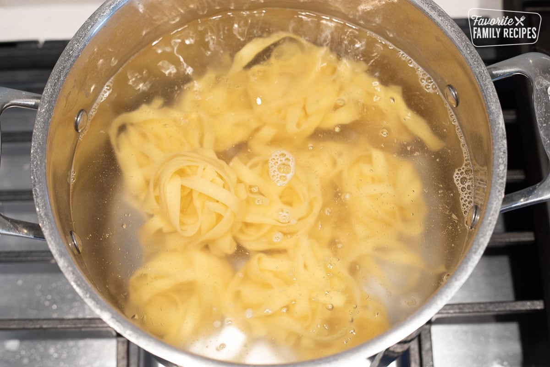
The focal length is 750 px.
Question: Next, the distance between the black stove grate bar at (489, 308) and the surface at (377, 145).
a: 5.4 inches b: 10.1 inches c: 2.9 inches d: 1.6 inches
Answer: a

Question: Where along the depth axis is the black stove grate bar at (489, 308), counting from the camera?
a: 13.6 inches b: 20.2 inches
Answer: b

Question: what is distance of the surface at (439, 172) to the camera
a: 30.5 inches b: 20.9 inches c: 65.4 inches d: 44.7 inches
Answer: b

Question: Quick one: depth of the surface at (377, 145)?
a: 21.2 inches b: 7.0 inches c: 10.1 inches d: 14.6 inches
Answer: a

